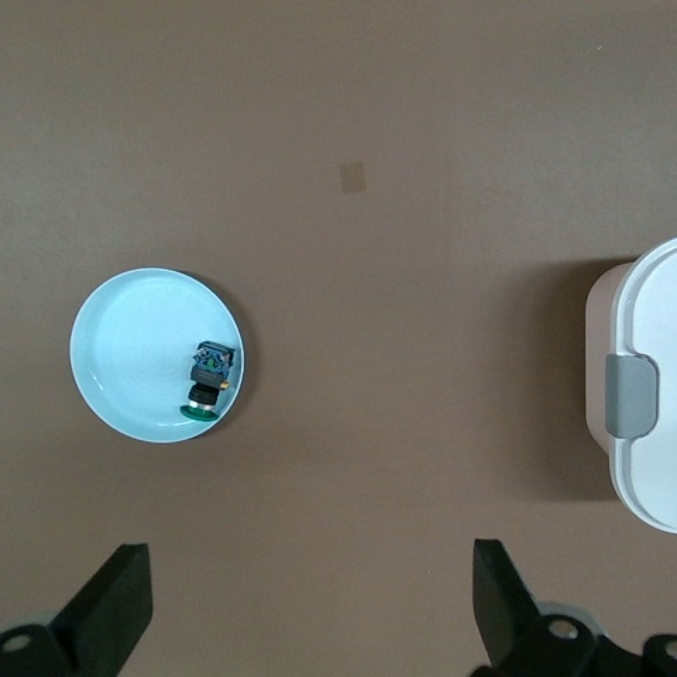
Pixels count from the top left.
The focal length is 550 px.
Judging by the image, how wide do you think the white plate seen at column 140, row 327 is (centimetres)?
18.1
